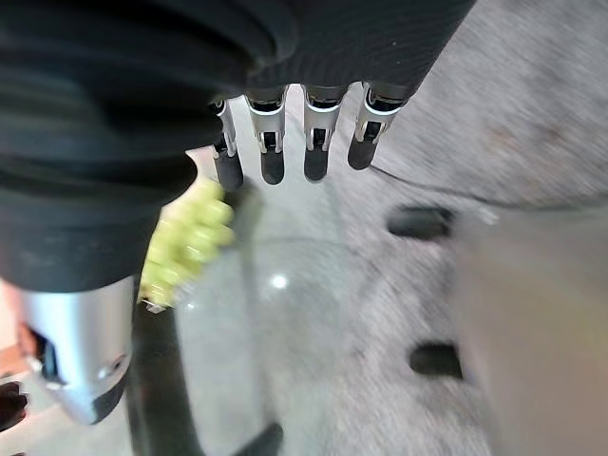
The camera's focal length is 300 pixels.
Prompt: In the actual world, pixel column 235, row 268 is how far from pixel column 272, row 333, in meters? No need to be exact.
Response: 0.19 meters

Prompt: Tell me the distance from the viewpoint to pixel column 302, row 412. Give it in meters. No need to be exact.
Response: 0.74 meters

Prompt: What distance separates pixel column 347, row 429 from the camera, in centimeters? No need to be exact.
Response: 71 centimeters

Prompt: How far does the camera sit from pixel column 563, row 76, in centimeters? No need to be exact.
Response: 55 centimeters

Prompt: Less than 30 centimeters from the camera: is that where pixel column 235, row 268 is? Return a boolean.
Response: false

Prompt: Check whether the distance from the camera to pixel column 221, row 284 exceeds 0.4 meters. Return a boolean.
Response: true

